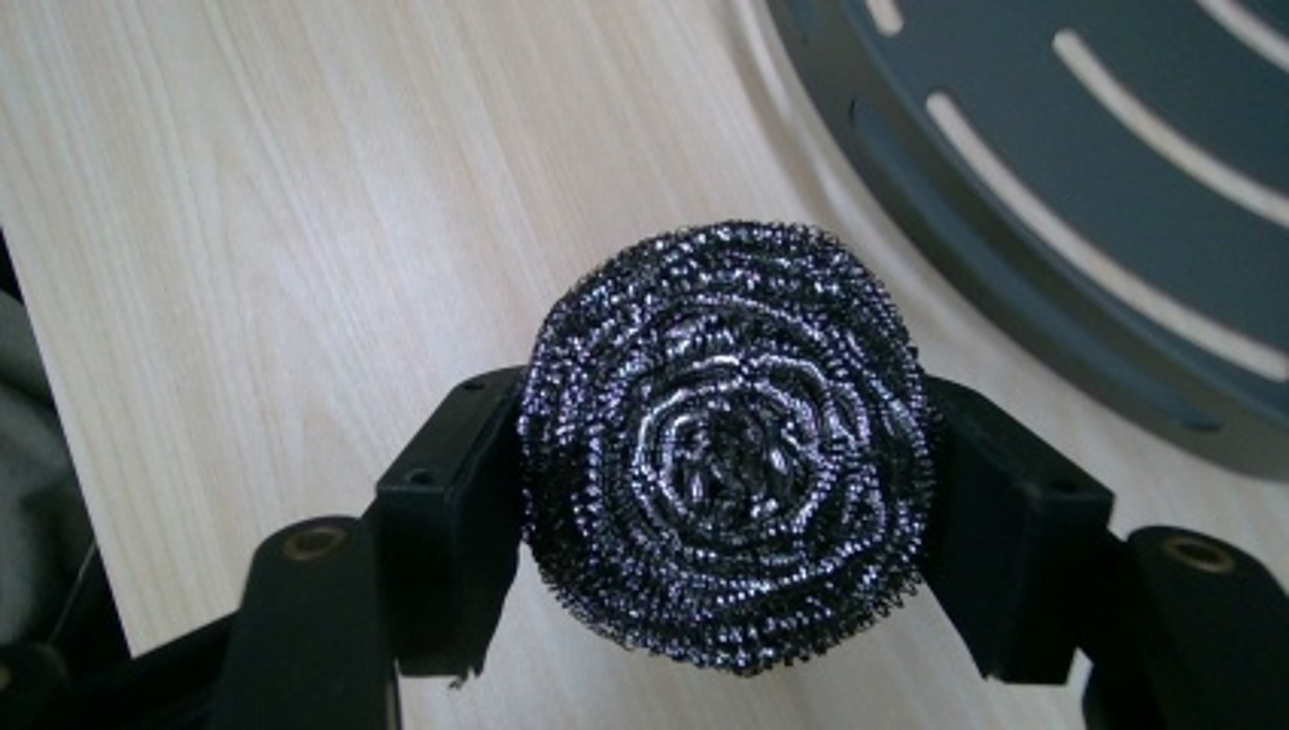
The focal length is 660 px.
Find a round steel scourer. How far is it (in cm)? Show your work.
Position in the image: (728, 418)
Edge pixels: (728, 223), (728, 667)
Size in pixels = 667 - 223 = 444 px
True size ≈ 4.8 cm
Distance = focal length × true size / size in pixels = 660 × 4.8 / 444 = 7.1 cm
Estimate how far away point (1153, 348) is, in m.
0.136
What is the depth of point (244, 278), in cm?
18.9
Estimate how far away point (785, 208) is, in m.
0.184
